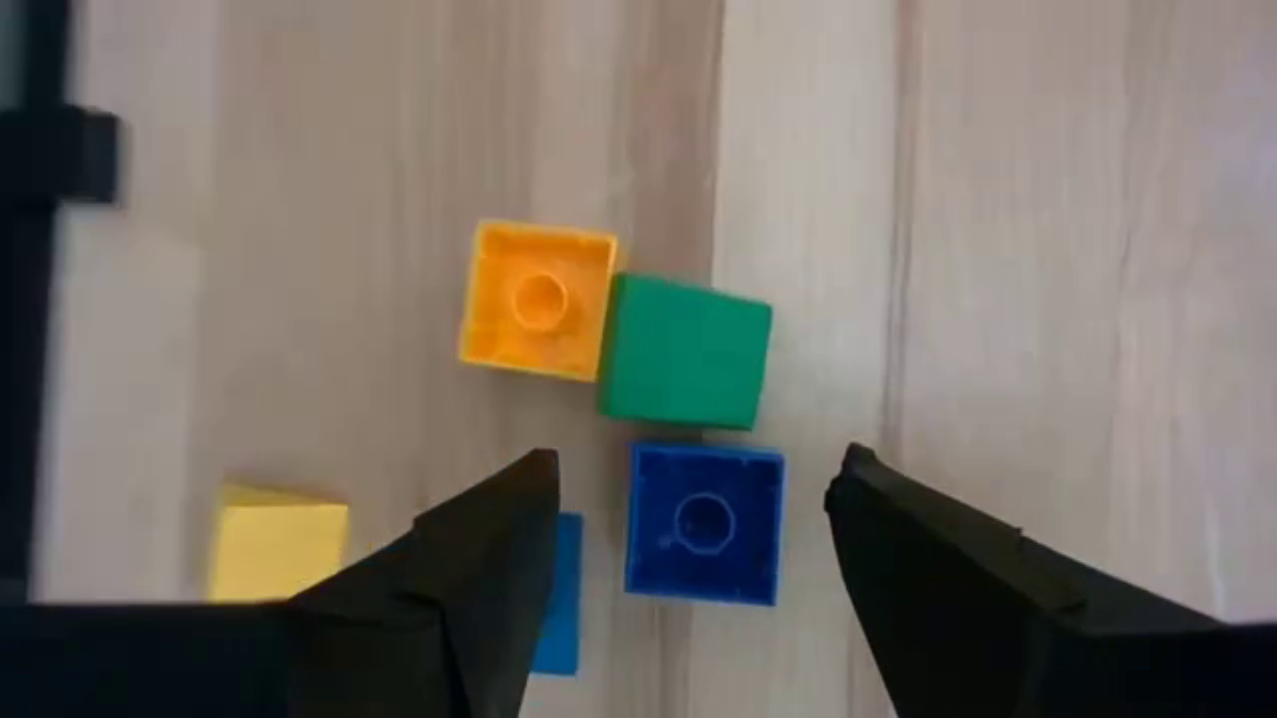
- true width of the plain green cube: 0.036 metres
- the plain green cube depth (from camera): 0.133 metres
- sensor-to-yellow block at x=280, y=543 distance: 0.156 metres
